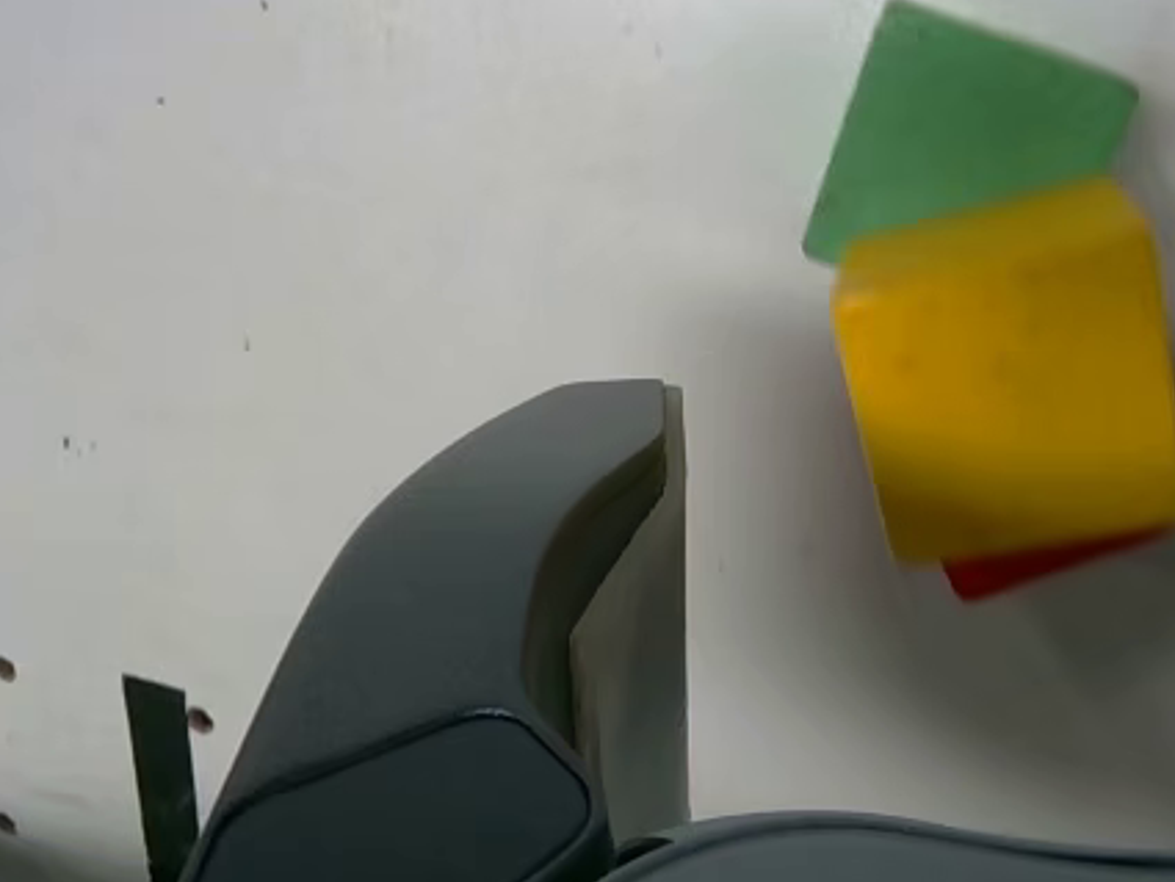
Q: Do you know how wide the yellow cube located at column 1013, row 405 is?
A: approximately 0.05 m
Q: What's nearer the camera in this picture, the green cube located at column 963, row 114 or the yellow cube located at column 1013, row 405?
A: the yellow cube
